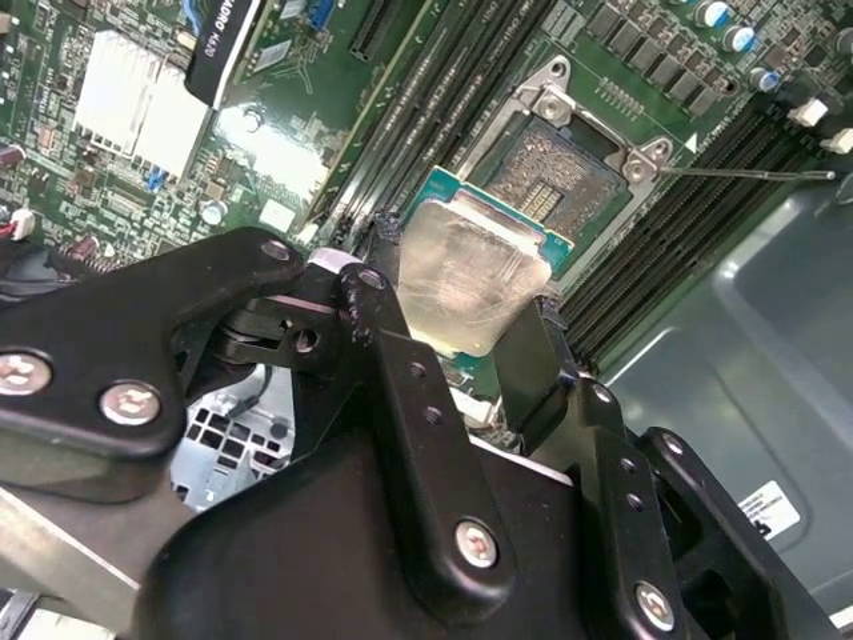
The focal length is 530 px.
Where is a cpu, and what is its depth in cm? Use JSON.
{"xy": [469, 282], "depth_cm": 14.7}
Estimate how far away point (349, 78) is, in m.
0.206
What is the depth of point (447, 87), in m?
0.206
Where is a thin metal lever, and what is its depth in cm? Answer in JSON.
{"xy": [745, 172], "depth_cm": 22.3}
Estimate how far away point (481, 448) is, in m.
0.087
